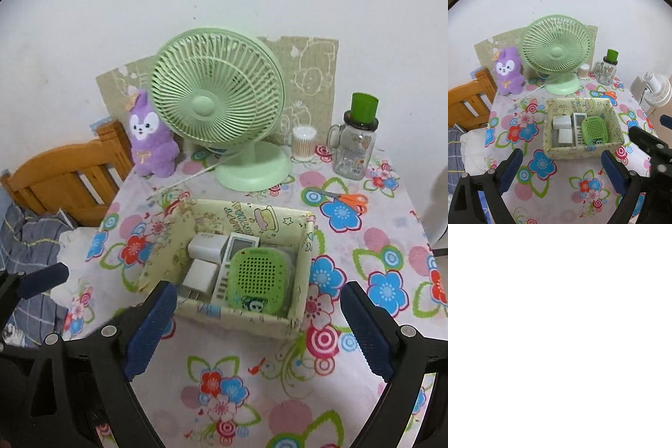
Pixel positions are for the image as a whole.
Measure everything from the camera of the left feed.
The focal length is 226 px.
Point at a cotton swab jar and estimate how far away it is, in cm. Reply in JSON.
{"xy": [304, 143], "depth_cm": 47.6}
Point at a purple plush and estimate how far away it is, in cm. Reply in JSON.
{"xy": [151, 136], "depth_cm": 45.0}
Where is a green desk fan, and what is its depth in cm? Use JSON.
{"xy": [218, 99], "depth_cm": 27.1}
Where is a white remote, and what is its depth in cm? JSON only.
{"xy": [239, 244], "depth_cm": 33.0}
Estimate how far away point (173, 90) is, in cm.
26.7
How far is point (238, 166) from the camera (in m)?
0.48
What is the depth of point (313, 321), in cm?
29.6
